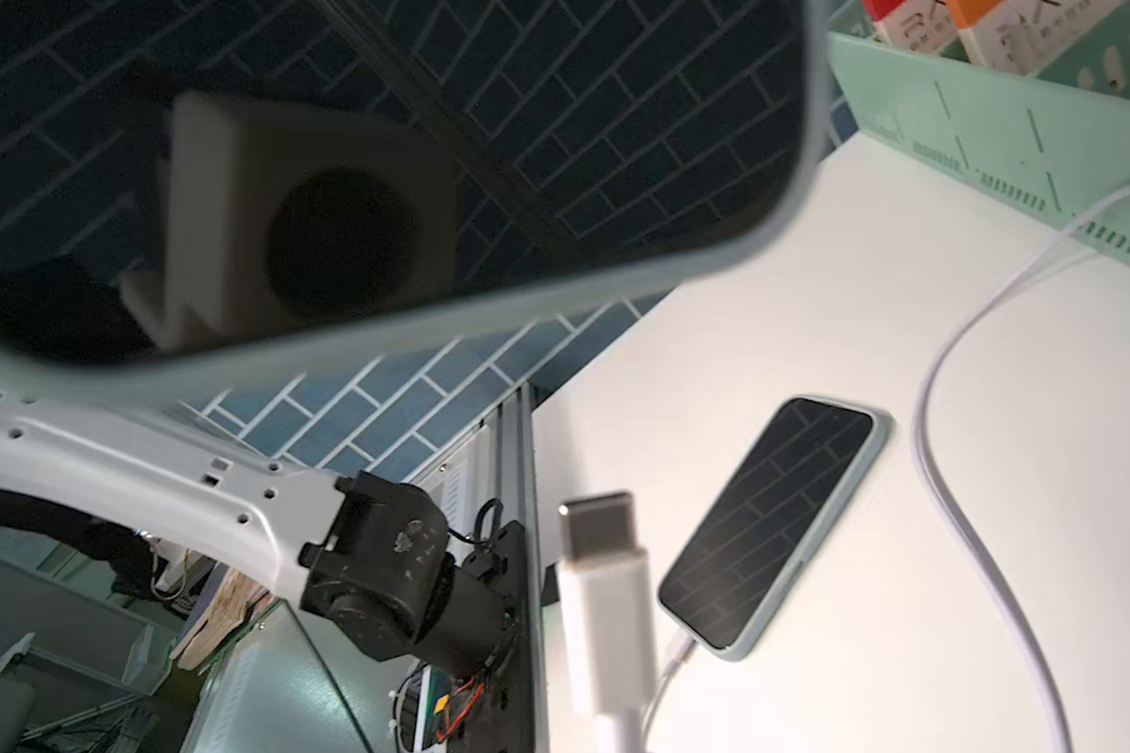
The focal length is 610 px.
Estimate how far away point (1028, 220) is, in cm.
35.3
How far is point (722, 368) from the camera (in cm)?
46.0
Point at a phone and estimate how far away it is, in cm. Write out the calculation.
Pixel: (781, 501)
Edge pixels: (693, 634), (846, 405)
Size in the image = sqrt((846 - 693)^2 + (634 - 405)^2) = 275 px
Real size: about 14.8 cm
Depth = focal length * real size / size in the image = 610 * 14.8 / 275 = 32.8 cm
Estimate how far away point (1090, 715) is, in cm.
21.0
